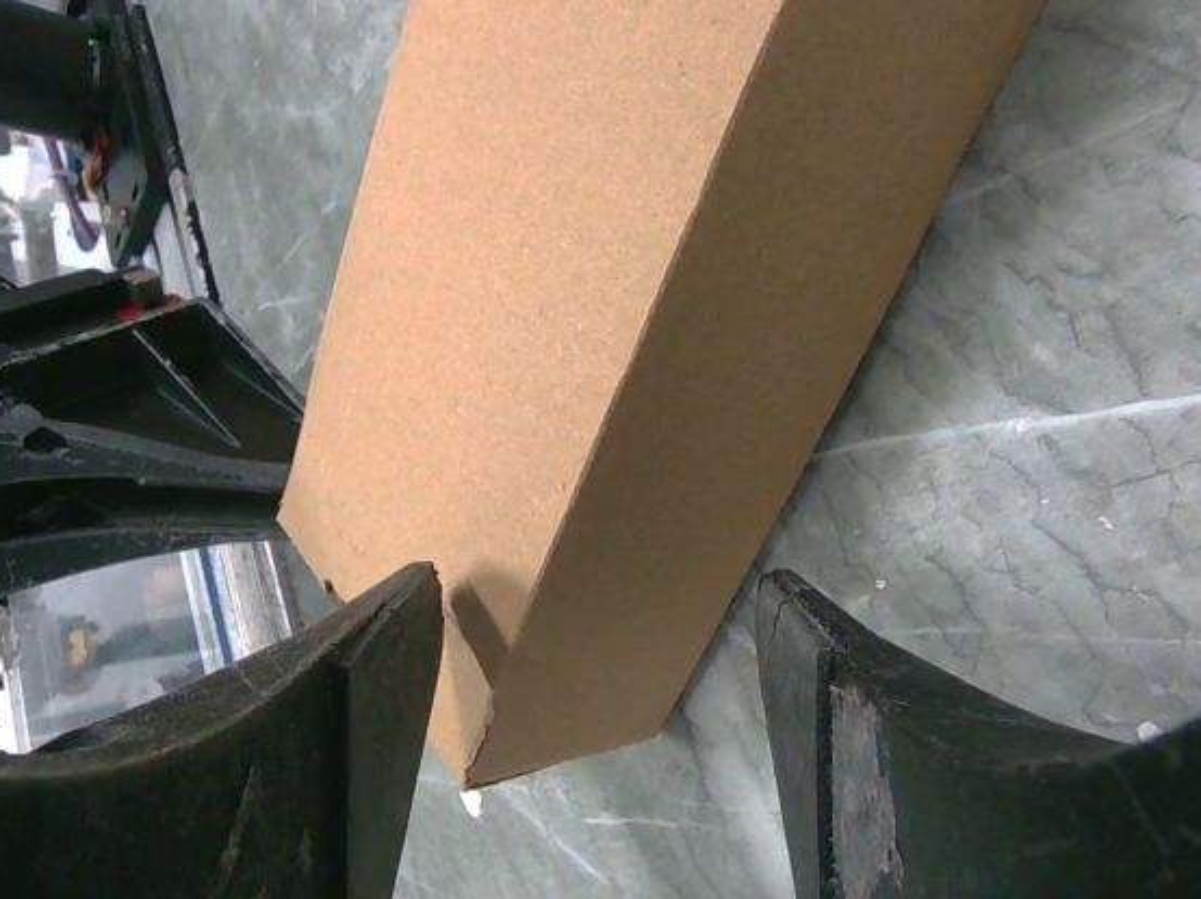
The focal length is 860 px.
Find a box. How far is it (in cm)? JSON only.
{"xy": [651, 187], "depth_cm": 11.9}
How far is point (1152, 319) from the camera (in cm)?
12.4
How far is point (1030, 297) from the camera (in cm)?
13.6
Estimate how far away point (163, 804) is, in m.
0.062
